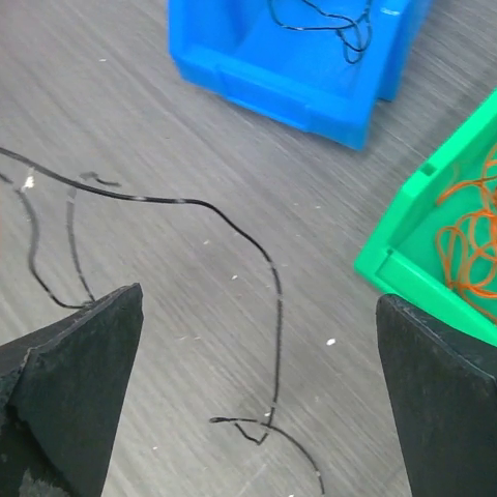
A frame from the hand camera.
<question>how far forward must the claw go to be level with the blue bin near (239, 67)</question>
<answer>0.208 m</answer>
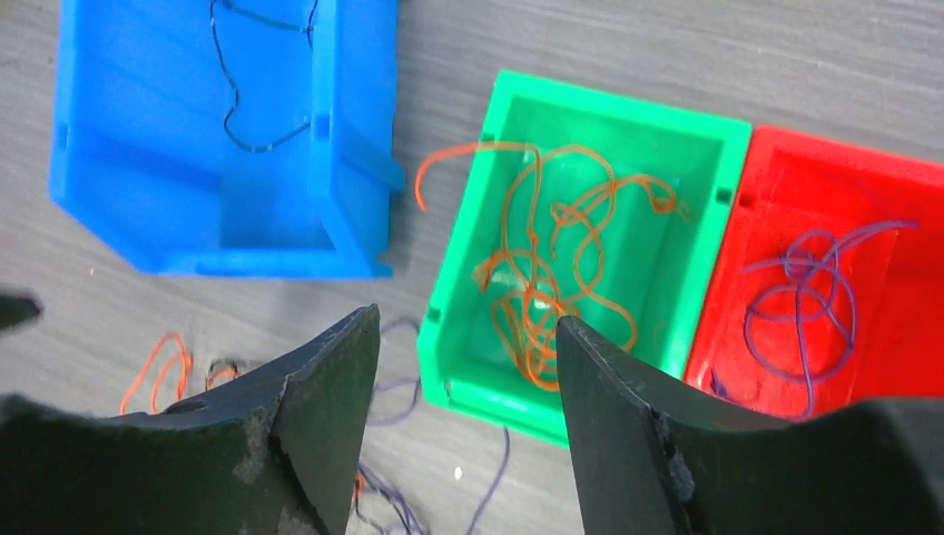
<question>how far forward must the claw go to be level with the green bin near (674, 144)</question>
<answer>0.116 m</answer>
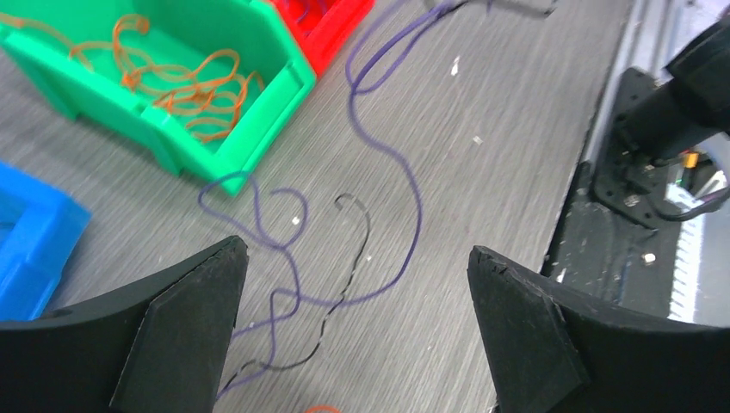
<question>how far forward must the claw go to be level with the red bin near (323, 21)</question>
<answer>0.237 m</answer>
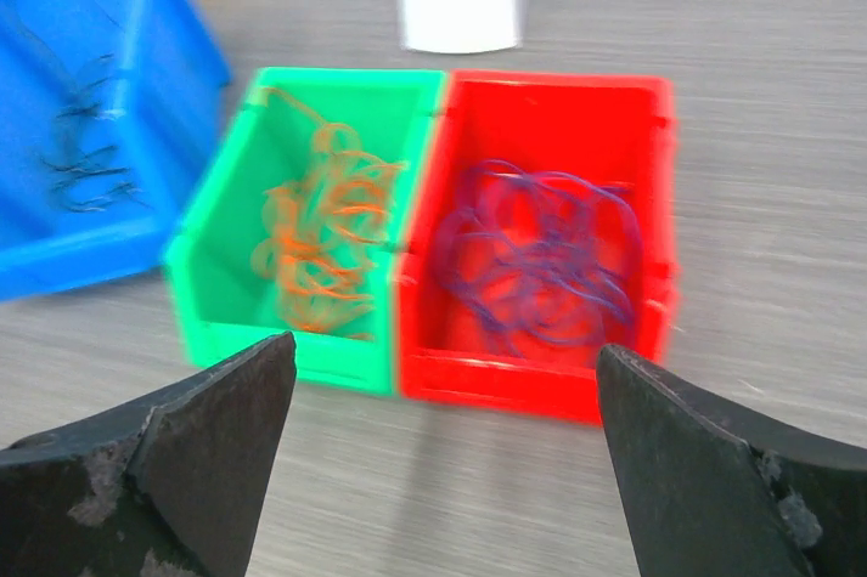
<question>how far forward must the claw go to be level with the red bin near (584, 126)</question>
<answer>0.188 m</answer>
